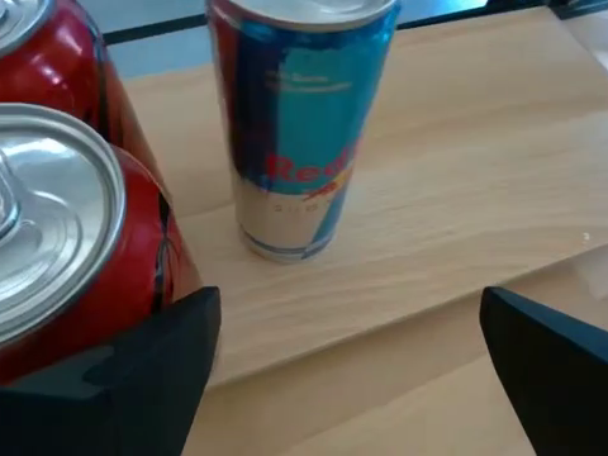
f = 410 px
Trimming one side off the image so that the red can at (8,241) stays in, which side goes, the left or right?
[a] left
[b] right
[b] right
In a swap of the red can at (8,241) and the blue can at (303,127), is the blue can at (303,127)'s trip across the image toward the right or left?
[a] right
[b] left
[b] left
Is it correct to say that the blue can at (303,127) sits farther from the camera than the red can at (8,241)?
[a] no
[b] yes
[b] yes
